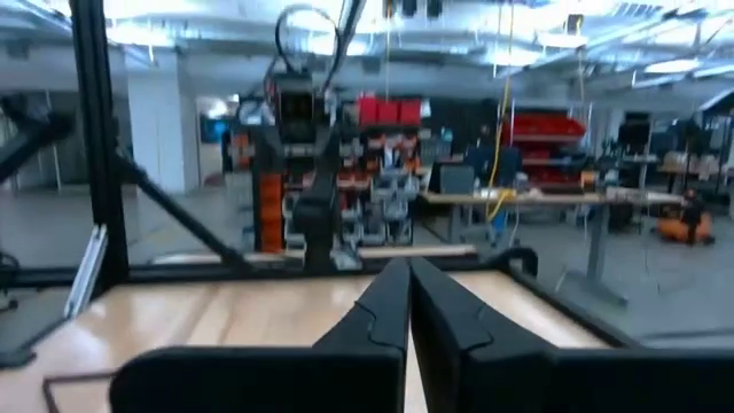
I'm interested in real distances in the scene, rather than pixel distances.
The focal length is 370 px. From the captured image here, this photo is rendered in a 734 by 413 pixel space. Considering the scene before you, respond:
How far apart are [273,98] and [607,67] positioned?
555.0 cm

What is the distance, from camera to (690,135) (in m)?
4.567

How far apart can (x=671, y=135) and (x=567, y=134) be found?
1.796 m

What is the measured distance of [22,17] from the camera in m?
4.139

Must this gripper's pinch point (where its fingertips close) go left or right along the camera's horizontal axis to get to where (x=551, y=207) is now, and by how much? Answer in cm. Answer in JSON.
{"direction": "right", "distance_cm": 118.6}

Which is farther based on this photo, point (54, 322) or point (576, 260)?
point (576, 260)

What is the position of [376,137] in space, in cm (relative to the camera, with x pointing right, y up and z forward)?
(5.0, 43.2, 224.6)

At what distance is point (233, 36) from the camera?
178.16 inches

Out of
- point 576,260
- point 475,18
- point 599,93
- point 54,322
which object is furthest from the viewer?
point 599,93

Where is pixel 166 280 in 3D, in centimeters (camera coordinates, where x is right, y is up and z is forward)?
(-36.0, -12.8, 66.0)

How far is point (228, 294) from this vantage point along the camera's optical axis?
2.043 feet

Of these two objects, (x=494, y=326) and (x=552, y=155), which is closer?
(x=494, y=326)

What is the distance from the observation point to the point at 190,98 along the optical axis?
4.715 m

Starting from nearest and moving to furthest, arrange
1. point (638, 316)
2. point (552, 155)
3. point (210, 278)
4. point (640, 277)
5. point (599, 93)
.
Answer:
point (210, 278) → point (638, 316) → point (640, 277) → point (552, 155) → point (599, 93)

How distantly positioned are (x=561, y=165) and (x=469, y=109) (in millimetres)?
1393

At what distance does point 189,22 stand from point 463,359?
5.102 m

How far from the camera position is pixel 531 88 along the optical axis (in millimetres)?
4789

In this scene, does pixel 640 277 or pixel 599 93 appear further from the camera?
pixel 599 93

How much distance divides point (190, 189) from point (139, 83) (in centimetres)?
145.2

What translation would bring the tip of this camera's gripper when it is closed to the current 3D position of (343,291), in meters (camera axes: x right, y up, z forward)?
(-0.054, -0.125, 0.533)

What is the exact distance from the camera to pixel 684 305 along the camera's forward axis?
8.451ft

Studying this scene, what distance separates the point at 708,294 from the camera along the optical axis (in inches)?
108.40

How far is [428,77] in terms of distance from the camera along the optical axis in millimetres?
4718

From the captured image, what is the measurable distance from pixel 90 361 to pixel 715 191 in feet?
20.387

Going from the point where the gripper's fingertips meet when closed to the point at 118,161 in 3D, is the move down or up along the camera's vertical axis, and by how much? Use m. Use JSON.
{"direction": "up", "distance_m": 0.097}

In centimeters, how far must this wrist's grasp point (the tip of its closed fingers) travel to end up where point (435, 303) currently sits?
3.4

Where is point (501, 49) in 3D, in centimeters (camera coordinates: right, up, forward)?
(165.9, 197.7, 460.7)
